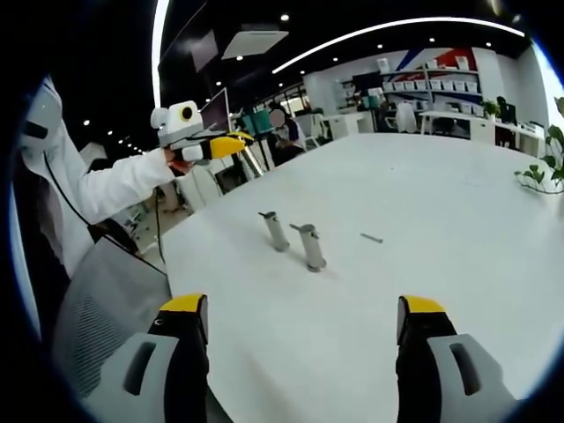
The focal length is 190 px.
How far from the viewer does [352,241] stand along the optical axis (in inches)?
10.73

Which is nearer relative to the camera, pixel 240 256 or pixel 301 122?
pixel 240 256

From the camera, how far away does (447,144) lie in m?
0.554

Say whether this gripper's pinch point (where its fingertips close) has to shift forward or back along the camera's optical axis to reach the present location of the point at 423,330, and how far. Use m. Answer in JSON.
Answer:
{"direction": "back", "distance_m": 0.067}

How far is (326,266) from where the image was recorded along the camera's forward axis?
0.244 metres

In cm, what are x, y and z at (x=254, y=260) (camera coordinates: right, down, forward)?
(-6.5, 7.4, 29.5)

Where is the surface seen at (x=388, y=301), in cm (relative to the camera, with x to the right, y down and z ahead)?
(10.3, 9.5, 16.9)

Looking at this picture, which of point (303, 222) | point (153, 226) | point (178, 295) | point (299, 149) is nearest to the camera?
point (178, 295)

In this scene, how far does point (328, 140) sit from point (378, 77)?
1.890 metres

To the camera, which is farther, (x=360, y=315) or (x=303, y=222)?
(x=303, y=222)

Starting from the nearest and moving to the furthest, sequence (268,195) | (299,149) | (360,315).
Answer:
1. (360,315)
2. (268,195)
3. (299,149)

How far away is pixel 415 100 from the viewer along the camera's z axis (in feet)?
11.342

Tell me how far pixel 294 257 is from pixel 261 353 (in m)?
0.152

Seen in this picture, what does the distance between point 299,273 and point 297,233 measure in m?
0.095

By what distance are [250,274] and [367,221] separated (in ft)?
0.687

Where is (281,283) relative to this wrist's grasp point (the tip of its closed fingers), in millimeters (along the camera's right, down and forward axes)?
(-21, 30, 113)

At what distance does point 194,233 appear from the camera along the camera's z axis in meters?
0.453

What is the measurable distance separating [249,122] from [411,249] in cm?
200.8

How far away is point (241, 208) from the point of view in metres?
0.502

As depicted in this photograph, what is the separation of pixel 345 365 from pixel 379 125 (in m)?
4.423

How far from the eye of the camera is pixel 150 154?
10.21 inches

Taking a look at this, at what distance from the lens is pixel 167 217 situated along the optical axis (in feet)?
10.067

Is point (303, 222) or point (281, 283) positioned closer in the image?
point (281, 283)

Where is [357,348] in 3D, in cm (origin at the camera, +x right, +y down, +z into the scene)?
(6.0, 12.7, 13.6)

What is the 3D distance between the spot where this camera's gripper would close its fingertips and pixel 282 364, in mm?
88

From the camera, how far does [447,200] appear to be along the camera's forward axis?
0.273 meters

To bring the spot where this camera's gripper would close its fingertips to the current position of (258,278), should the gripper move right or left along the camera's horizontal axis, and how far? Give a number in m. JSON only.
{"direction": "left", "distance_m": 0.056}
